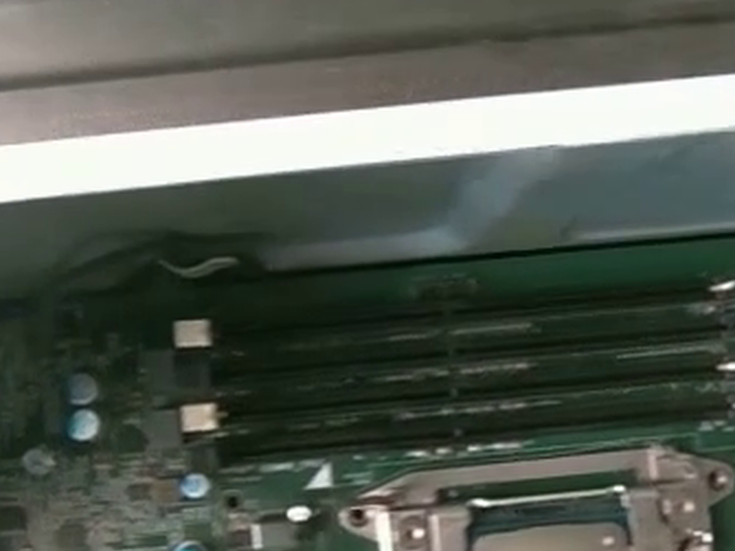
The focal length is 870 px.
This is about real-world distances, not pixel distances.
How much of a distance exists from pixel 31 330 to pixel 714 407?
179 mm

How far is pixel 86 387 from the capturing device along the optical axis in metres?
0.22

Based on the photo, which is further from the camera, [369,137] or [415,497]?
[415,497]

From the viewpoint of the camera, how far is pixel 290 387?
8.75 inches

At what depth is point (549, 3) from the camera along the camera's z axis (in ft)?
0.26

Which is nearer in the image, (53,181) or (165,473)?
(53,181)

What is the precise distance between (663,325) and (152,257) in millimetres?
130

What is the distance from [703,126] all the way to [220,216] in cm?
11.6

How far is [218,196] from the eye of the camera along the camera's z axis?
6.54 inches

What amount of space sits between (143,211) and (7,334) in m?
0.08

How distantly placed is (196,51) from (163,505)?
0.17 metres

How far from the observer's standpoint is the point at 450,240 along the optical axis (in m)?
0.22

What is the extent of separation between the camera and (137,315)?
226mm

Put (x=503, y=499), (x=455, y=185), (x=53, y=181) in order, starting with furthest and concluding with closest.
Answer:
(x=503, y=499) → (x=455, y=185) → (x=53, y=181)

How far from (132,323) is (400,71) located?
16.2 cm

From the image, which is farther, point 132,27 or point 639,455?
point 639,455

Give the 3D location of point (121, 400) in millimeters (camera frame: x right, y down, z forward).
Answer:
(-64, 33, 222)

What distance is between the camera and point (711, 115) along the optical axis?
81 mm

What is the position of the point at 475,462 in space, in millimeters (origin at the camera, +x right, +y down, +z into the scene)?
(28, 48, 222)

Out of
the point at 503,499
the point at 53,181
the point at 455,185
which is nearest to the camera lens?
the point at 53,181

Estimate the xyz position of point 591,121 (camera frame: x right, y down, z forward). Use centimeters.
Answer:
(2.0, -1.4, 8.1)

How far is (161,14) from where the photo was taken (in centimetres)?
8.0

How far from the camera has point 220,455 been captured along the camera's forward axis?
219 millimetres
